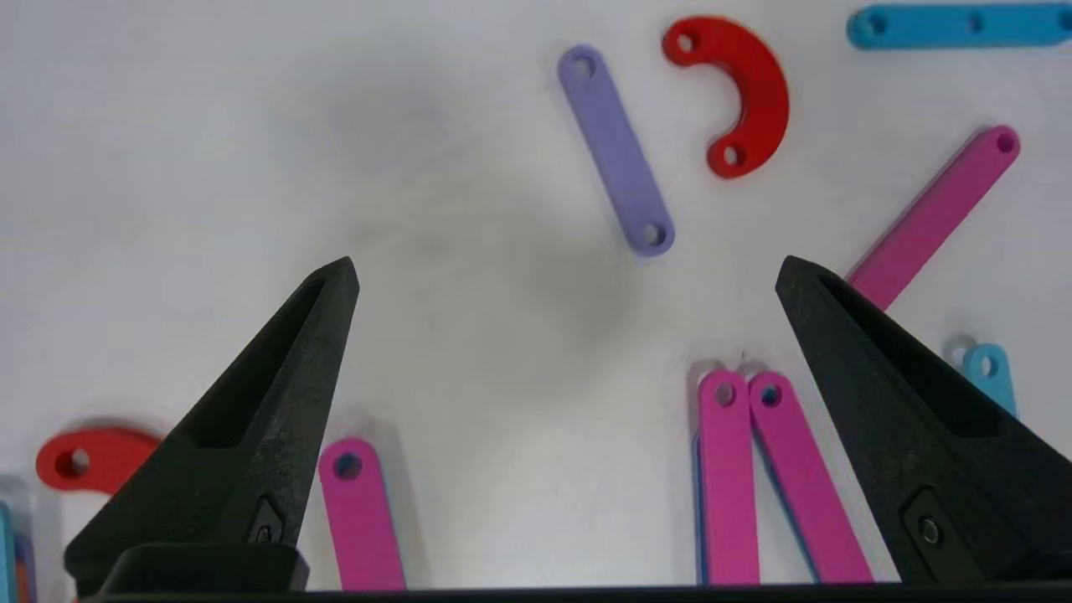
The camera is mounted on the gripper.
Tell me if the purple strip is wider than 0.042 m. Write 1 for yes and 0 for no. Answer: 0
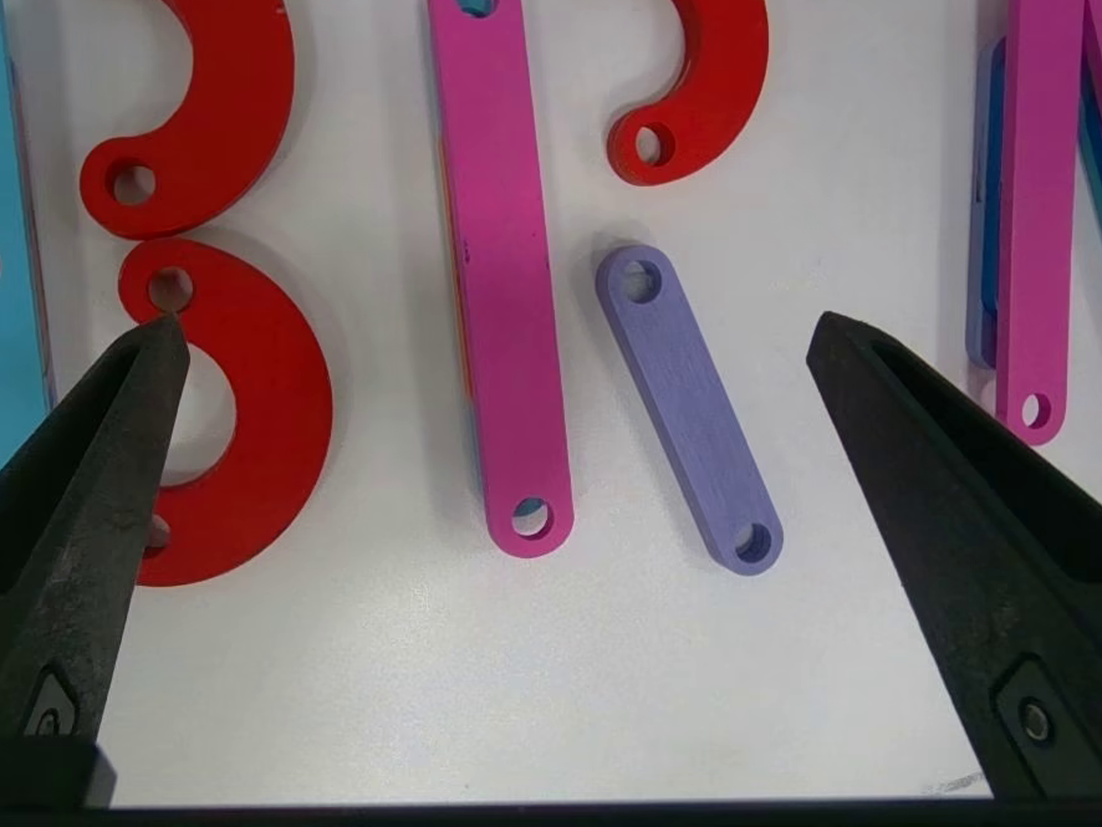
Tell me if the short purple strip at pixel (x=685, y=404) is wider than 0.0091 m. Write 1 for yes and 0 for no. Answer: 1
